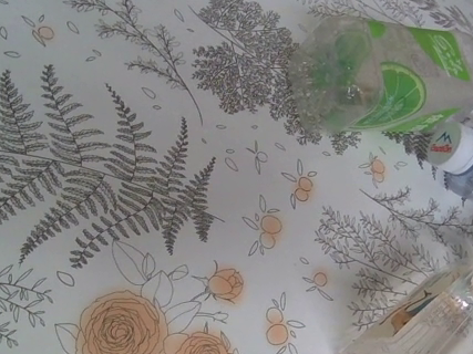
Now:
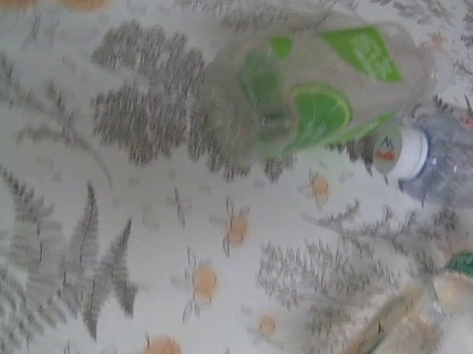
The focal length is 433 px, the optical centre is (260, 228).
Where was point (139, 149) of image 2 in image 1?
[228, 100]
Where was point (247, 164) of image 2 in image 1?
[318, 134]
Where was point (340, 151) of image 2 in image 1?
[397, 142]
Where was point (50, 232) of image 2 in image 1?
[145, 153]
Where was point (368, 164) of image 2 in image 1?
[420, 158]
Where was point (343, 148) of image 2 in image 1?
[400, 140]
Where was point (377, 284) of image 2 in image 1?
[418, 265]
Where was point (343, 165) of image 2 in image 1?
[399, 155]
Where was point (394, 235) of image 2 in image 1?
[437, 225]
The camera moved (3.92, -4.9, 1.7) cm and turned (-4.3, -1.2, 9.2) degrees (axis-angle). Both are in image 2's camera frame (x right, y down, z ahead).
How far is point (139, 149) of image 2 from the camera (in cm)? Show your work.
Match in image 1: (228, 100)
Lens distortion: small
Corrected for the turn = (228, 100) rotated by (4.3, 1.2, -9.2) degrees = (213, 70)
Parallax in y = 70 - 149 = -79 px
Pixels from centre = 70 - 228 = -158 px
Depth = (focal length * move down - pixels from centre * move ahead) / parallax = (433 * (-4.9) - (-158) * 1.7) / (-79) = (-2121.7 - (-268.6)) / (-79) = -1853.1 / (-79) = 23.5 cm
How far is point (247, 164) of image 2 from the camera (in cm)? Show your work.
Match in image 1: (318, 134)
Lens distortion: small
Corrected for the turn = (318, 134) rotated by (4.3, 1.2, -9.2) degrees = (310, 90)
Parallax in y = 90 - 164 = -74 px
Pixels from centre = 90 - 228 = -138 px
Depth = (focal length * move down - pixels from centre * move ahead) / parallax = (433 * (-4.9) - (-138) * 1.7) / (-74) = (-2121.7 - (-234.6)) / (-74) = -1887.1 / (-74) = 25.5 cm
